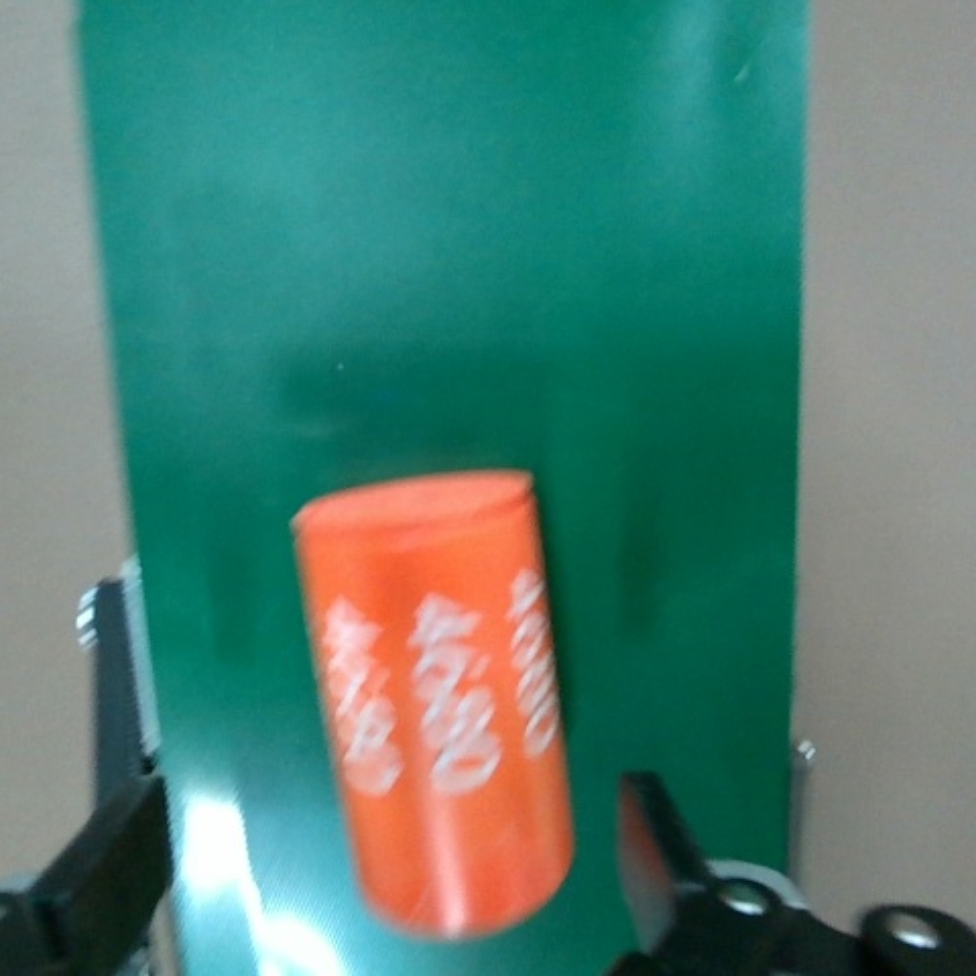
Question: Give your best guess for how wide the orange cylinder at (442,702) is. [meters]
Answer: About 0.048 meters.

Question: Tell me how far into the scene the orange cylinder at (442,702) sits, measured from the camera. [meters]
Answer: Around 0.148 meters.

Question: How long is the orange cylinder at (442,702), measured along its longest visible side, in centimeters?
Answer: It comes to about 9.2 centimeters.

